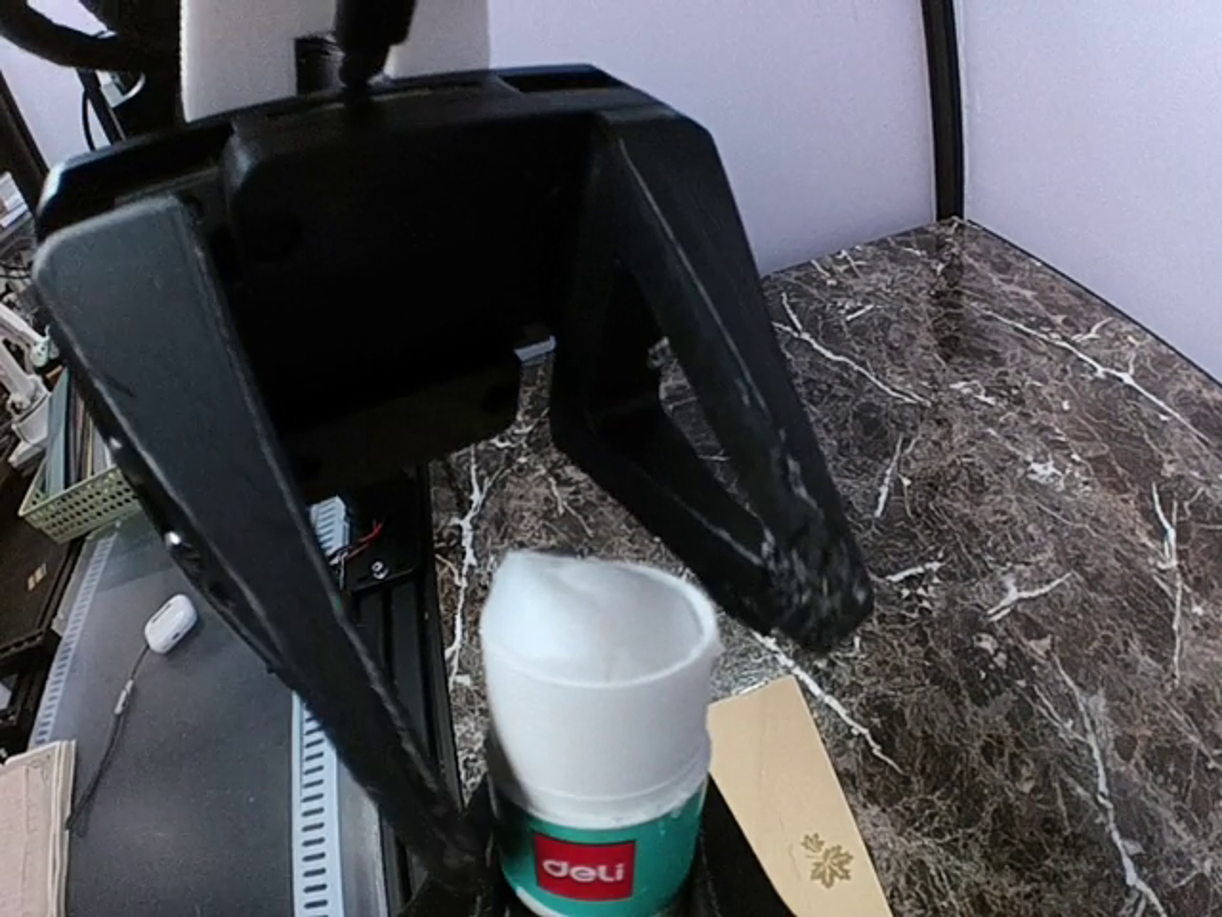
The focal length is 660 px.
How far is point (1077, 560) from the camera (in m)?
0.351
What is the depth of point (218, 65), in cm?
7.0
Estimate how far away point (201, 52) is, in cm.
6.7
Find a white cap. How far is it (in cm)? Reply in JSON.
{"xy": [600, 650], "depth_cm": 5.2}
